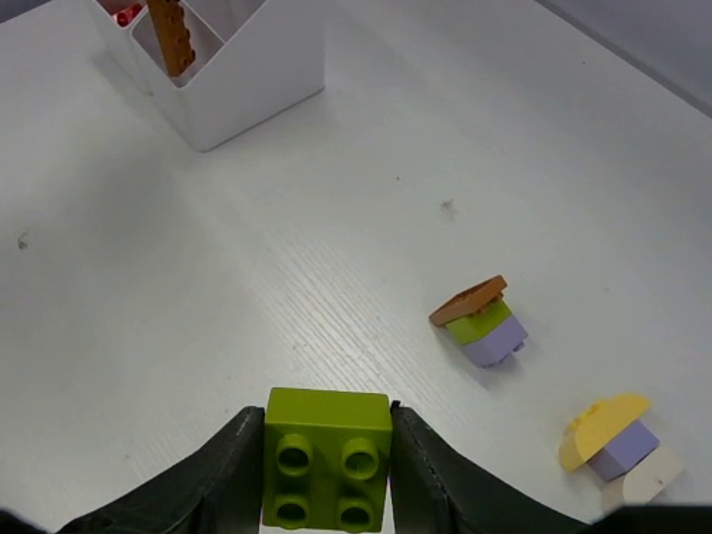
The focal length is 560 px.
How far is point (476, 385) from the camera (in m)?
0.398
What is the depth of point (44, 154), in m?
0.507
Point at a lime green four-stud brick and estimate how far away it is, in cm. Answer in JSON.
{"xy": [328, 477], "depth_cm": 13.6}
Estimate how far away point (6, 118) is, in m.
0.529
